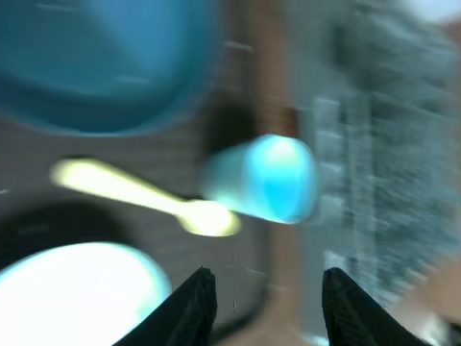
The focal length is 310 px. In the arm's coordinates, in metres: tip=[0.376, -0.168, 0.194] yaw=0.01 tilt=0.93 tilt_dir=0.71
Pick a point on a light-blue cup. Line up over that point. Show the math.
Light-blue cup: at (269, 178)
Where the gripper would land: (75, 232)
Error right in the picture ≈ 0.159 m
Error up in the picture ≈ 0.048 m
Picture right, in the arm's axes = (cos(yaw), sin(yaw)) = (cos(0.01), sin(0.01)) = (1.000, 0.010)
Picture up, in the arm's axes = (-sin(yaw), cos(yaw)) = (-0.010, 1.000)
Move = error right * picture right + error up * picture up = 0.159 * (1.000, 0.010) + 0.048 * (-0.010, 1.000) = (0.159, 0.050) m
Target = tip + move = (0.376, -0.168) + (0.159, 0.050) = (0.535, -0.118) m
Length of the move = sqrt(0.159^2 + 0.050^2) = 0.167 m
Lined up before moving (within 0.02 m)? 0.167 >= 0.02, so no
